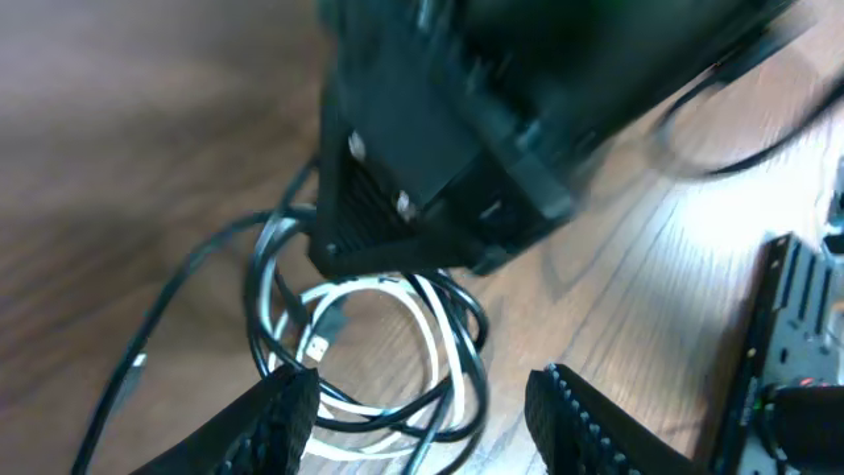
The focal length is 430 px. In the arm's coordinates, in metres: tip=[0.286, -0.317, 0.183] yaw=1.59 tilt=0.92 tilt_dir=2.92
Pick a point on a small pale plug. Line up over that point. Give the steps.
Small pale plug: pixel (317, 350)
Where the gripper would land: (329, 414)
Error right in the picture ≈ -0.011 m
Error up in the picture ≈ 0.037 m
Picture right, in the arm's axes = (cos(yaw), sin(yaw)) = (cos(1.59), sin(1.59)) = (-0.019, 1.000)
Picture up, in the arm's axes = (-sin(yaw), cos(yaw)) = (-1.000, -0.019)
Move = error right * picture right + error up * picture up = -0.011 * (-0.019, 1.000) + 0.037 * (-1.000, -0.019) = (-0.037, -0.012) m
New position = tip + move = (0.286, -0.317) + (-0.037, -0.012) = (0.249, -0.329) m
Distance to move = sqrt((-0.037)^2 + (-0.012)^2) = 0.039 m
Already lined up (within 0.02 m)? 0.039 >= 0.02, so no
